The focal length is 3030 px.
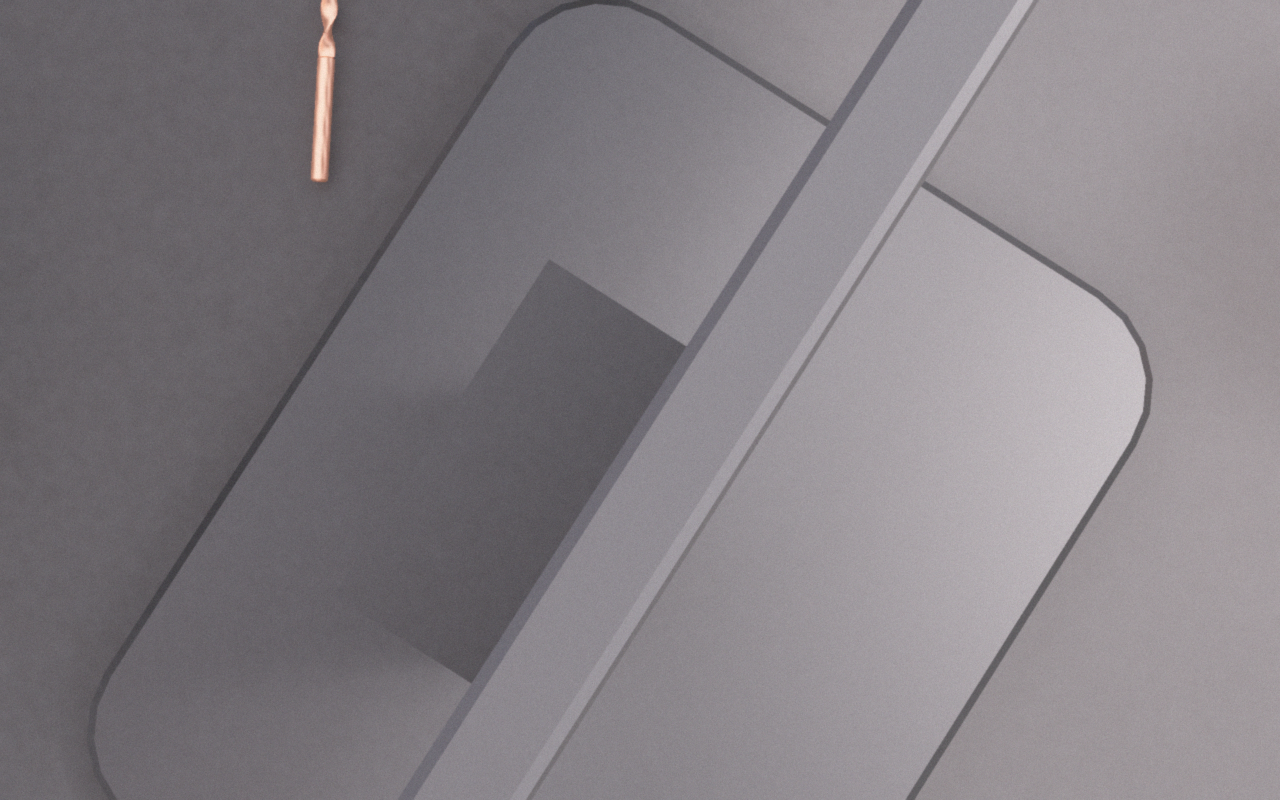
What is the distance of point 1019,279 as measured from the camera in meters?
0.691

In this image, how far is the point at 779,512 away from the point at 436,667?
0.279ft

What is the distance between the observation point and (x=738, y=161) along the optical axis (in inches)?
27.26

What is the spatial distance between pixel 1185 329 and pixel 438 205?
17.4cm

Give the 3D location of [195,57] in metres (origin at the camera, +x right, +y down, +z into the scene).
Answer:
(-0.103, -0.079, 0.703)

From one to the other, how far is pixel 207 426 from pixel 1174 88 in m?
0.237

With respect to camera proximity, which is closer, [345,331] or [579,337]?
[579,337]

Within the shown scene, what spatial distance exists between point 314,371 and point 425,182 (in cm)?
5.0

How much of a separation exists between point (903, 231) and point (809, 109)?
0.116 ft

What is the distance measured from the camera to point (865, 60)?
0.704 m

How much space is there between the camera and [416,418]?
688 millimetres

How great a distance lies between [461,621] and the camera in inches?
16.40

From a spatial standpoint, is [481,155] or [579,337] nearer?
[579,337]

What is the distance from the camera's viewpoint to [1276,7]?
2.315 ft

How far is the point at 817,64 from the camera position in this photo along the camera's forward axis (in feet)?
2.310

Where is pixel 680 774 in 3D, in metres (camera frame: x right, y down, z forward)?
(0.009, 0.084, 0.684)

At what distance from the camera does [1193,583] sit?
2.289 feet

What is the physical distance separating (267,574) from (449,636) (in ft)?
0.905

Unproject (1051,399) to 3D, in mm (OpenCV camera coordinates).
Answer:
(94, 0, 690)

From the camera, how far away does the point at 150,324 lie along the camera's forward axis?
699 mm
